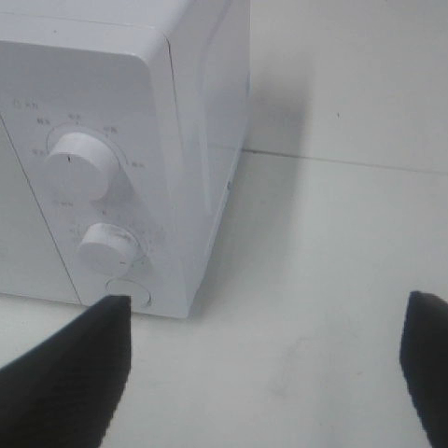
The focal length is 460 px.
The microwave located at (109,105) lies roughly 18 centimeters from the fingertips.
